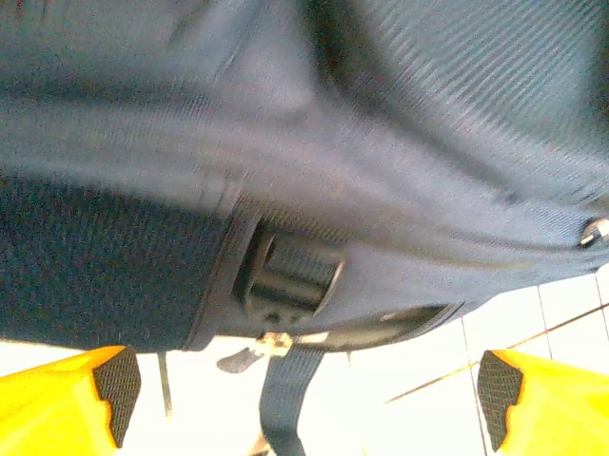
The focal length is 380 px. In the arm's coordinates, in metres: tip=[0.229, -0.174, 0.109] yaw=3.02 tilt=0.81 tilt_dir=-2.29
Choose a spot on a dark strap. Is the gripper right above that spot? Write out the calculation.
Dark strap: at (290, 372)
Going straight down, the gripper lands at: (231, 344)
Error right in the picture ~ 0.045 m
Error up in the picture ~ -0.021 m
Picture right, in the arm's axes = (cos(yaw), sin(yaw)) = (cos(3.02), sin(3.02)) = (-0.993, 0.121)
Picture up, in the arm's axes = (-sin(yaw), cos(yaw)) = (-0.121, -0.993)
Move = error right * picture right + error up * picture up = 0.045 * (-0.993, 0.121) + (-0.021) * (-0.121, -0.993) = (-0.042, 0.026) m
Target = tip + move = (0.229, -0.174) + (-0.042, 0.026) = (0.187, -0.148) m
Distance to move = sqrt((-0.042)**2 + 0.026**2) = 0.049 m
Lined up (within 0.02 m)? 0.049 >= 0.02, so no
